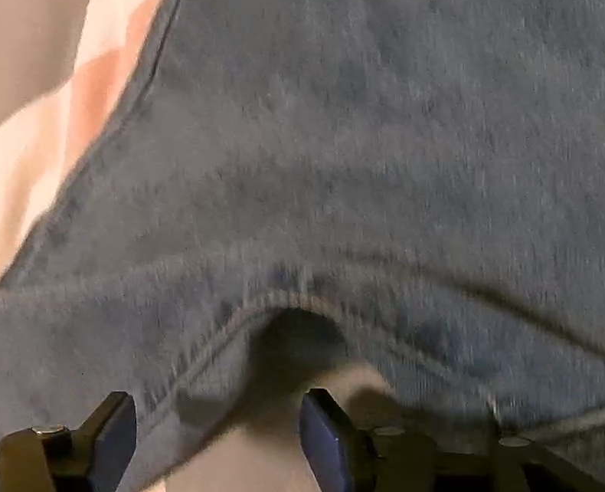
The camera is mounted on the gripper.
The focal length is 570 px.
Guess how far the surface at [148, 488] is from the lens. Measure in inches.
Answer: It's 9.0 in away.
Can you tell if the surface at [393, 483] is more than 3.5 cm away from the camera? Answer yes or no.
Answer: yes
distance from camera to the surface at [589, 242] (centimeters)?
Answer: About 13.7 cm from the camera.
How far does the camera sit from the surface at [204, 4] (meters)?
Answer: Depth: 0.200 m.
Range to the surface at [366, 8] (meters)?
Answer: Approximately 0.173 m.
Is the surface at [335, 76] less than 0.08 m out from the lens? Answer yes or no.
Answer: no
